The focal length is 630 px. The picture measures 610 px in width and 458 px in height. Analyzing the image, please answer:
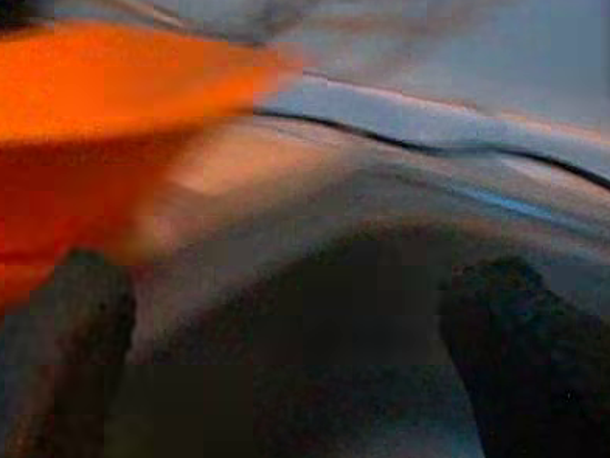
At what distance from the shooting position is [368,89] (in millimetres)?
499

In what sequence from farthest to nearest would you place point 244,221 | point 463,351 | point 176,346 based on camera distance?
point 244,221
point 176,346
point 463,351

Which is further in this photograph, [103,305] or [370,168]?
[370,168]

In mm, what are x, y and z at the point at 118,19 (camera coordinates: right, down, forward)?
(-183, -205, 596)

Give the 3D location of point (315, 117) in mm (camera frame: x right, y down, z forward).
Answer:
(7, -89, 502)

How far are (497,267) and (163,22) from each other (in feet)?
1.758

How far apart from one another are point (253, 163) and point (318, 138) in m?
0.088

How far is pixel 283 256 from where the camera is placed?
0.966 ft

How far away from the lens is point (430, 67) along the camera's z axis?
0.475m

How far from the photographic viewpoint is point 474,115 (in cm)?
46.7

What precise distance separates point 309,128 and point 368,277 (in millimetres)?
171

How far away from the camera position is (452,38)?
46.1 cm

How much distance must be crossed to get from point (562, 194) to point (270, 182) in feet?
0.641

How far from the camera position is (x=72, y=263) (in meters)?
0.087

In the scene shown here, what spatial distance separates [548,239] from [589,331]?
1.025 ft

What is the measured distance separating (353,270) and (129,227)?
0.462 ft

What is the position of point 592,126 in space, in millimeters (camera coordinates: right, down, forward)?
(193, -69, 439)

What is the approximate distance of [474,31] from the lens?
45.3 cm

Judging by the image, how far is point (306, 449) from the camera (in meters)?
0.349

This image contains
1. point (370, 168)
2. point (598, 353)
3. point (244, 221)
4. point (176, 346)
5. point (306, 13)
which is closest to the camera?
point (598, 353)

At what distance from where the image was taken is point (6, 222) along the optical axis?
19.9 centimetres

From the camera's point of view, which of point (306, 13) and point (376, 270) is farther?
point (306, 13)

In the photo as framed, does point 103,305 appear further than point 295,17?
No
